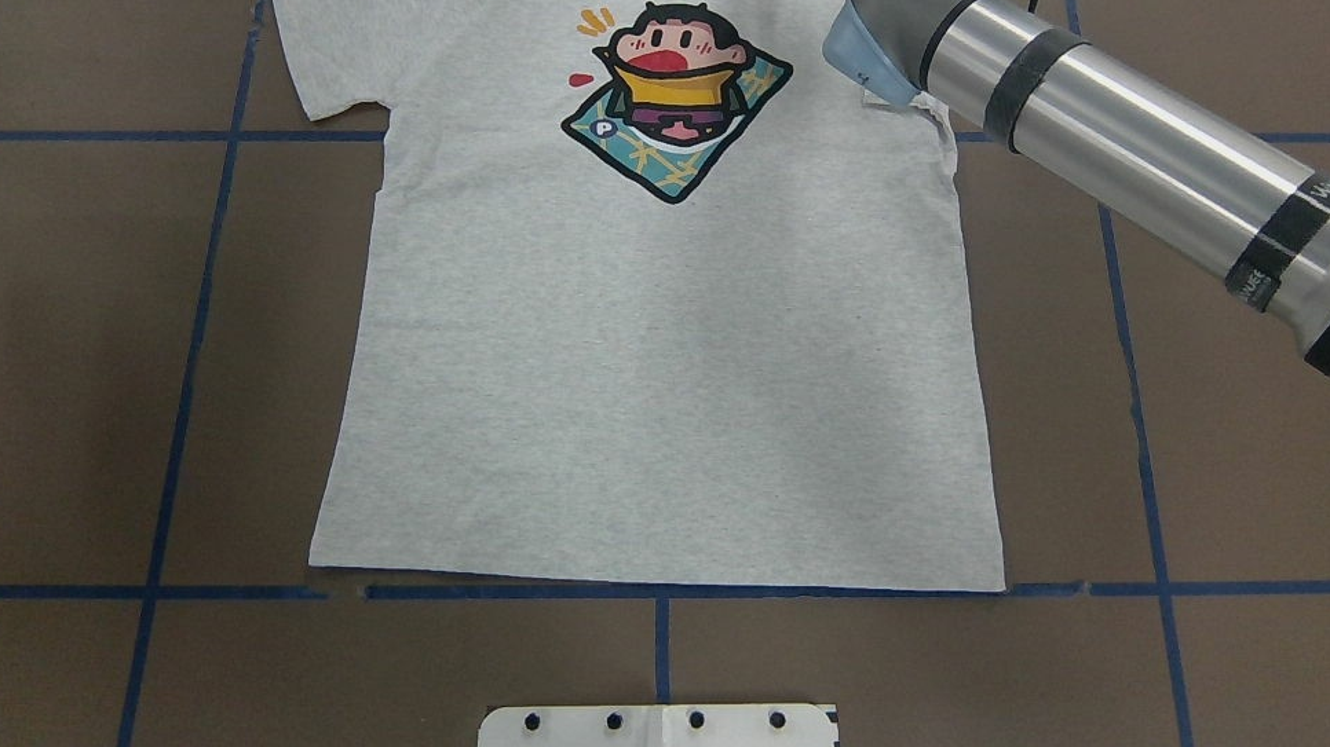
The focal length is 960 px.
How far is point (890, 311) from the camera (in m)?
0.84
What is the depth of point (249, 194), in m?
0.87
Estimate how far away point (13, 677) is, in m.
0.73
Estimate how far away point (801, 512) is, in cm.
78.0
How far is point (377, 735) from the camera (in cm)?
71.7
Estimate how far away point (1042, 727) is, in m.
0.73
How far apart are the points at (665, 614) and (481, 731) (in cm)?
15.8
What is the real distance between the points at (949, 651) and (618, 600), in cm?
25.8
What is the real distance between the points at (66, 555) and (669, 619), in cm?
47.9
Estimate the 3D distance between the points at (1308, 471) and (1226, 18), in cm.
44.0
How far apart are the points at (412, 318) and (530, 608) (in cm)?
26.1
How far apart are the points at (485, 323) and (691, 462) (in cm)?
21.4
